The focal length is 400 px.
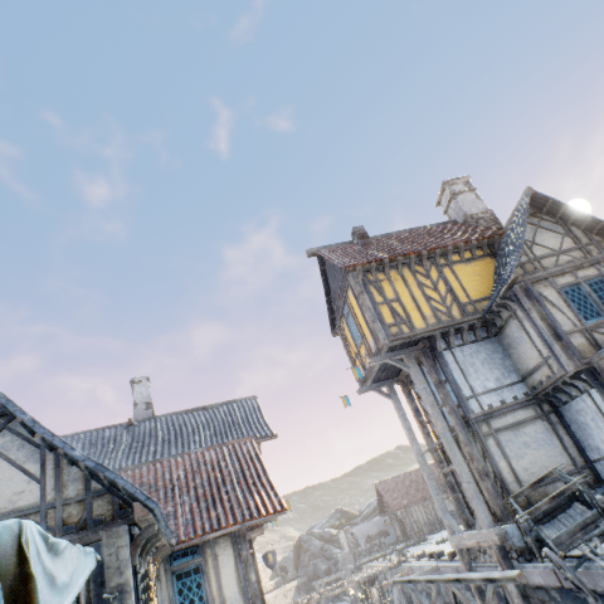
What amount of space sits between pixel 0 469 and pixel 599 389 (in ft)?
45.0

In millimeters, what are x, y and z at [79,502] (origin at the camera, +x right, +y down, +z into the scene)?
(-3680, 3365, 6754)

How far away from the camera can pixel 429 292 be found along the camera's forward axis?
14034 millimetres

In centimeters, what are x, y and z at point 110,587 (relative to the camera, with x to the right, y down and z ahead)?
(-285, 428, 595)

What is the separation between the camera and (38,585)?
3.30 m

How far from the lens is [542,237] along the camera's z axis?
1318 cm

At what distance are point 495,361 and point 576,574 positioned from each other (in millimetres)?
6627

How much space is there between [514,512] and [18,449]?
1204 cm

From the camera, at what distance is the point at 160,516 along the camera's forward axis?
6.84 meters

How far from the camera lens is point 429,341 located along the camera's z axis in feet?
44.5

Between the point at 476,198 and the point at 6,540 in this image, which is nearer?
the point at 6,540

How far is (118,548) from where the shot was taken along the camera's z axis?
246 inches

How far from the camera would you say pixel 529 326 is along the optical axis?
1197 cm

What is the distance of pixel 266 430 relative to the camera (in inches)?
719

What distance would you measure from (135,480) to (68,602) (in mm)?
9167

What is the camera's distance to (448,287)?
14142 millimetres

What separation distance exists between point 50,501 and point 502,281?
12.3 meters

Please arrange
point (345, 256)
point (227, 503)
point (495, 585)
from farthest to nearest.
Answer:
point (345, 256), point (227, 503), point (495, 585)

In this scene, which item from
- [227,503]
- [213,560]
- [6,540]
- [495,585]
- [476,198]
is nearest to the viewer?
[6,540]

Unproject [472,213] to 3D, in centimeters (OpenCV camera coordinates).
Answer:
(779, -398, 1811)

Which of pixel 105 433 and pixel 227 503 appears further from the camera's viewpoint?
pixel 105 433

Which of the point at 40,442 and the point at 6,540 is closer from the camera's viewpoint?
the point at 6,540

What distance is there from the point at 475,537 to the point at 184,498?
28.7 feet
